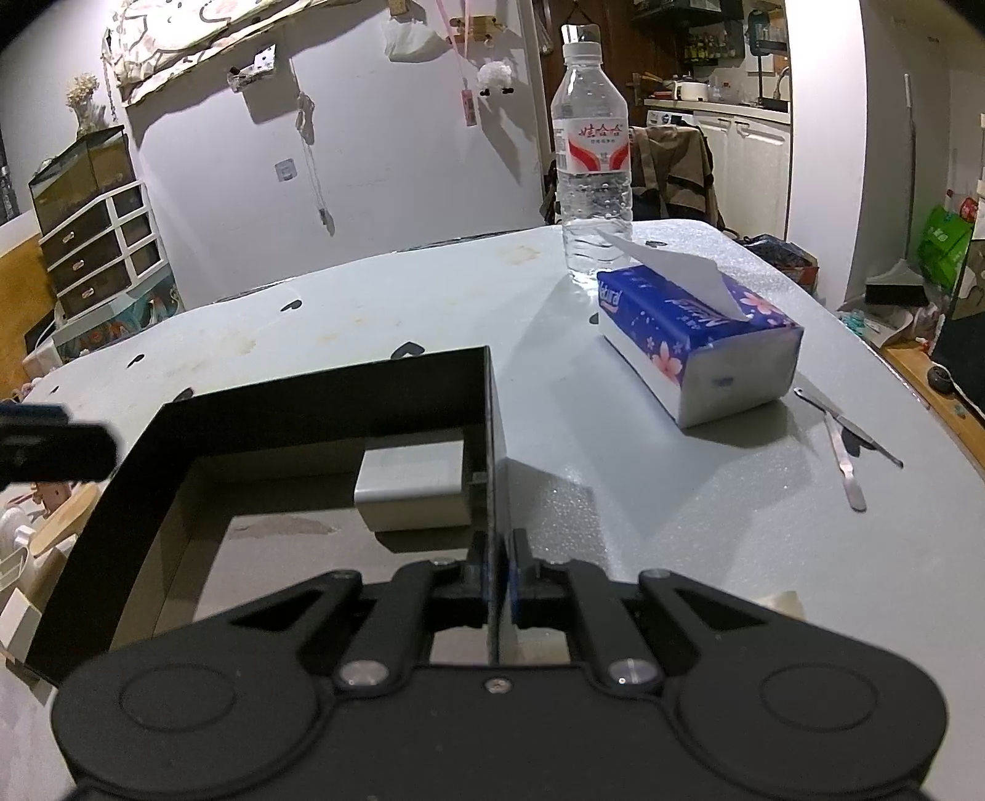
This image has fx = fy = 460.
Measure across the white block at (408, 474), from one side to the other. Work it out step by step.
Actual span ≈ 3.9 cm
Edge pixels: (406, 445), (414, 529)
Apparent span = √((414 - 406)² + (529 - 445)²) = 84 px
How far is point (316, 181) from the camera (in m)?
0.985
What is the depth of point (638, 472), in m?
0.220
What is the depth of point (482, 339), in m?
0.342
